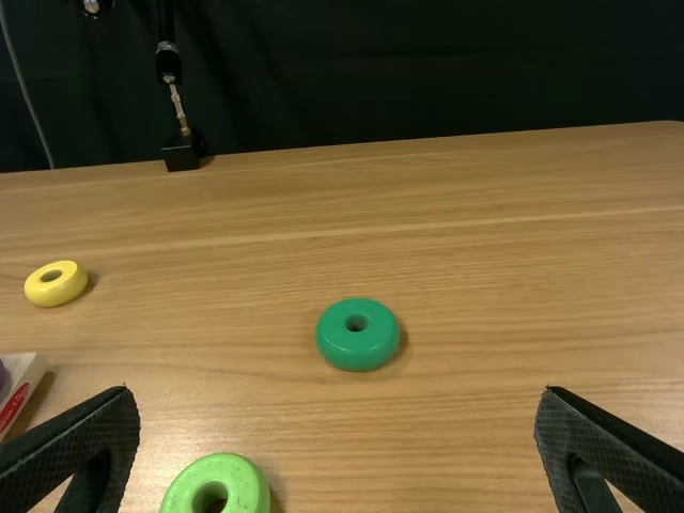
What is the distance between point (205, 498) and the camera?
206 mm

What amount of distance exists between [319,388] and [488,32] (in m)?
0.585

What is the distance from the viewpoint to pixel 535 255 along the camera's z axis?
35.9 cm

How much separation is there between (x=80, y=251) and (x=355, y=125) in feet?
1.499

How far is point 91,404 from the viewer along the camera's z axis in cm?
8.1

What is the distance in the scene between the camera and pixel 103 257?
16.58 inches

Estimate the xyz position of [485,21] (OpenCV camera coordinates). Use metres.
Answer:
(0.219, -0.344, 0.597)

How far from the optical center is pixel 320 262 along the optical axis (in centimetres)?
37.9

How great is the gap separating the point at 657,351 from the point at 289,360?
0.245 metres

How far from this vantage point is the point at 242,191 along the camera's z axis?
0.509m

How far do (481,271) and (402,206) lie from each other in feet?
0.420

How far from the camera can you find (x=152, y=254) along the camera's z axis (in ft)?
1.360

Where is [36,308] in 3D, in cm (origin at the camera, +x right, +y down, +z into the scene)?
(-26.4, 4.4, 36.3)

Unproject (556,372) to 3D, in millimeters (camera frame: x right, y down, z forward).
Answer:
(141, 73, 263)

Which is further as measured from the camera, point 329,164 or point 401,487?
point 329,164

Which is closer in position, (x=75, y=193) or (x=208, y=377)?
(x=208, y=377)

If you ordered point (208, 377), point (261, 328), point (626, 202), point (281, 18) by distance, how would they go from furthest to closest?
point (281, 18) > point (626, 202) > point (261, 328) > point (208, 377)

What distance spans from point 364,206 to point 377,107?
0.979 ft

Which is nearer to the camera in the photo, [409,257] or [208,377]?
[208,377]

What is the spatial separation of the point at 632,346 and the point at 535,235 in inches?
5.39

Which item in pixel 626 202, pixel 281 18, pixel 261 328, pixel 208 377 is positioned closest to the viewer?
pixel 208 377

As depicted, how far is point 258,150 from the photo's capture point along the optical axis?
0.739 meters

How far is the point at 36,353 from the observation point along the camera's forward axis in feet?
0.955
